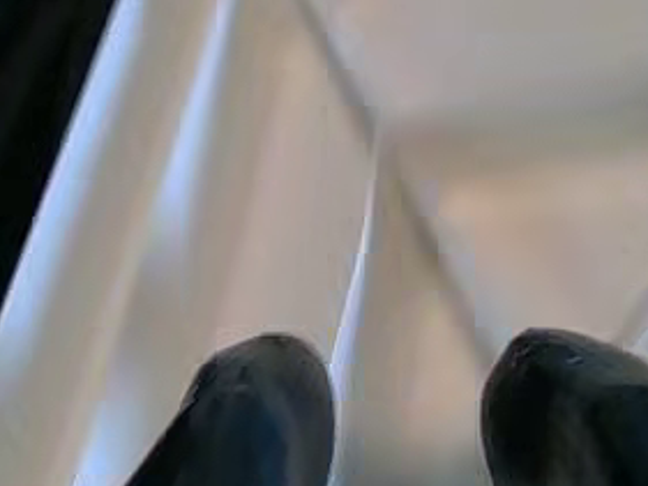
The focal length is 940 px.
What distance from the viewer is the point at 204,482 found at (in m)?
0.069

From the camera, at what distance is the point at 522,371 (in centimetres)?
9.1

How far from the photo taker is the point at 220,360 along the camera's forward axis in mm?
97

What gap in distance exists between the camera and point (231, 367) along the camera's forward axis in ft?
0.301
